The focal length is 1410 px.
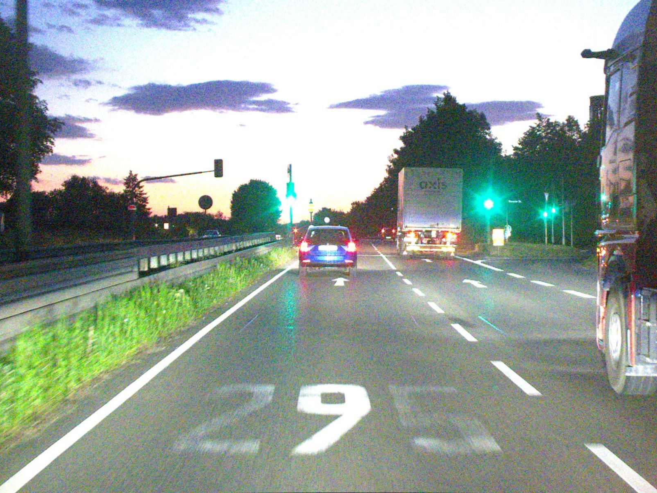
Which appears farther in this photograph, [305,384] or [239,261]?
[239,261]

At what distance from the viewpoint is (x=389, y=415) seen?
11371mm

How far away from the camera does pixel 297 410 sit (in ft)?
38.2

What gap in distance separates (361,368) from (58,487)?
23.3 ft

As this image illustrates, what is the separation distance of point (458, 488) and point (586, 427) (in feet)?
8.95

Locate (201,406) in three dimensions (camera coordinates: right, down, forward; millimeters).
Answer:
(-1046, 1316, 11650)

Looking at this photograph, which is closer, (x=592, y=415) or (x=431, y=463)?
(x=431, y=463)

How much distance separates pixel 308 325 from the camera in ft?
69.6

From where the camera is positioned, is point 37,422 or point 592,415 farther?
point 592,415

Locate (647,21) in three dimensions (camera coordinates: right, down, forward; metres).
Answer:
(2.86, -2.00, 12.55)

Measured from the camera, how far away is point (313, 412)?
11.6m

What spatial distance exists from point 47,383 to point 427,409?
10.6 ft

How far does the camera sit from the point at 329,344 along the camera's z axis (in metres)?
18.0

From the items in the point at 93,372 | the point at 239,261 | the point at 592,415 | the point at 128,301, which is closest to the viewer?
the point at 592,415

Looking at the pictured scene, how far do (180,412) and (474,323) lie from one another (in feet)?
36.0

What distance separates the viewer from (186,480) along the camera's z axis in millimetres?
8337

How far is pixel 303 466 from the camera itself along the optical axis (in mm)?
8873

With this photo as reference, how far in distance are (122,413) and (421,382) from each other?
3585 millimetres

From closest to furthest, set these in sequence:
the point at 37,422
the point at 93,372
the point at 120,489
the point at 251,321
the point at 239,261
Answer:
the point at 120,489, the point at 37,422, the point at 93,372, the point at 251,321, the point at 239,261

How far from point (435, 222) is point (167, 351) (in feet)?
144

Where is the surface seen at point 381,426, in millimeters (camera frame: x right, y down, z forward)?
(408, 1367, 10789)

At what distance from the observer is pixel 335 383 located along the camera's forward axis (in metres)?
13.6

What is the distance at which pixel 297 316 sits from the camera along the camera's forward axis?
23.3 metres
